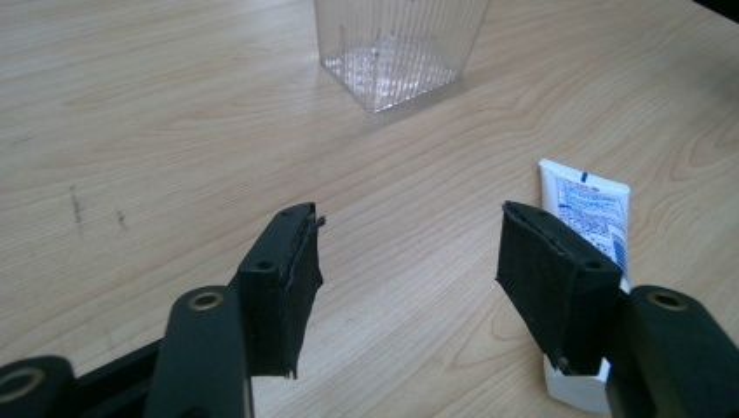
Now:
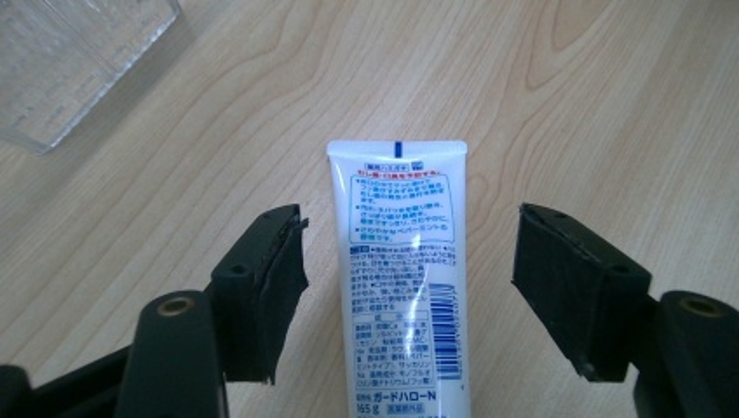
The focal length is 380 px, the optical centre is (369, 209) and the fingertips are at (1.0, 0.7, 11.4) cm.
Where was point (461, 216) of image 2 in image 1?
[625, 226]
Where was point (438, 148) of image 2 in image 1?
[610, 185]
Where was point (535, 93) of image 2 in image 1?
[676, 182]
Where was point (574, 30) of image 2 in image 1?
[706, 159]
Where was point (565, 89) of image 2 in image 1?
[698, 187]
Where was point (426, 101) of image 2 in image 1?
[601, 163]
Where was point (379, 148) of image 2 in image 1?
[572, 173]
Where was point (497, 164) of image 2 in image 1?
[646, 210]
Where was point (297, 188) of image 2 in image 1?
[512, 179]
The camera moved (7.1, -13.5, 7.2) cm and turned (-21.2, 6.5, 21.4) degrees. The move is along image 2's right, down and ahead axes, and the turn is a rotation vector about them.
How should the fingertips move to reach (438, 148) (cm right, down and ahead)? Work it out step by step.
In image 1: (610, 185)
Lens distortion: small
With the camera's turn undone = (610, 185) rotated by (21.2, -6.5, -21.4) degrees = (529, -47)
Disparity in y = -47 - 148 = -195 px
Pixels from centre = -47 - 209 = -256 px
Depth = (focal length × move down - pixels from centre × move ahead) / disparity = (380 × (-13.5) - (-256) × 7.2) / (-195) = (-5130 - (-1843.2)) / (-195) = -3286.8 / (-195) = 16.9 cm
Right of the camera = (x - centre x) × depth / focal length = (438 - 369) × 16.9 / 380 = 3.1 cm
Down from the camera = (y - centre y) × depth / focal length = (148 - 209) × 16.9 / 380 = -2.7 cm
From the fingertips = (right, down, depth) - fingertips = (3.1, -2.7, 16.9) - (1.0, 0.7, 11.4) = (2.1, -3.4, 5.5) cm
Between the fingers? no
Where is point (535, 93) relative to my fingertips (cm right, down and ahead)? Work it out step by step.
In image 1: (676, 182)
Lens distortion: small
With the camera's turn undone = (676, 182) rotated by (21.2, -6.5, -21.4) degrees = (592, -75)
Disparity in y = -75 - 93 = -168 px
Pixels from centre = -75 - 209 = -284 px
Depth = (focal length × move down - pixels from centre × move ahead) / disparity = (380 × (-13.5) - (-284) × 7.2) / (-168) = (-5130 - (-2044.8)) / (-168) = -3085.2 / (-168) = 18.4 cm
Right of the camera = (x - centre x) × depth / focal length = (535 - 369) × 18.4 / 380 = 8.0 cm
Down from the camera = (y - centre y) × depth / focal length = (93 - 209) × 18.4 / 380 = -5.6 cm
From the fingertips = (right, down, depth) - fingertips = (8.0, -5.6, 18.4) - (1.0, 0.7, 11.4) = (7.0, -6.3, 7.0) cm
Between the fingers? no
